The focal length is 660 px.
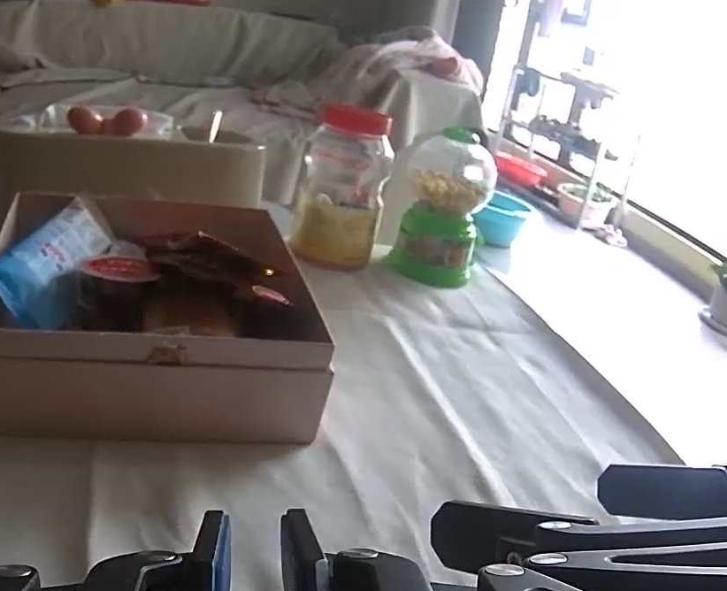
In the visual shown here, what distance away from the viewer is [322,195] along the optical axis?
0.603 meters

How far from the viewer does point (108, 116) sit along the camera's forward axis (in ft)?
1.653

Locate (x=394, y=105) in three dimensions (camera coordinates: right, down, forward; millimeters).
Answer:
(94, -516, 1755)

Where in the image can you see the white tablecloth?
(424, 418)

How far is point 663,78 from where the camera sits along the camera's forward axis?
3.029 meters

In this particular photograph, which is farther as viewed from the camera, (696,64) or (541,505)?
(696,64)

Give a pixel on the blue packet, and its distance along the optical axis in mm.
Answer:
[48,259], 373 mm

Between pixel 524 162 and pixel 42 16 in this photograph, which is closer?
pixel 42 16

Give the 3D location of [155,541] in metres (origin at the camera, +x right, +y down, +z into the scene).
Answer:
(-0.093, 0.112, 0.276)

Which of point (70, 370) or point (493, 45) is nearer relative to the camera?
point (70, 370)

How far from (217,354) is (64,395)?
82 mm

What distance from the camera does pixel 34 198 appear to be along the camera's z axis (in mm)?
439

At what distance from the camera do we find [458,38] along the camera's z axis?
2.178m

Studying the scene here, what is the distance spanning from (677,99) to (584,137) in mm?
624

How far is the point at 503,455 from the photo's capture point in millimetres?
413

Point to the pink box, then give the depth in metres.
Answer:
[149,383], 0.323 metres

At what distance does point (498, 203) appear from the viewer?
114.91 inches

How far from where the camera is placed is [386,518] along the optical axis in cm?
33.2

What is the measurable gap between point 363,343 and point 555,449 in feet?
0.538

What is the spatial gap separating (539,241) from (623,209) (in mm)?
747
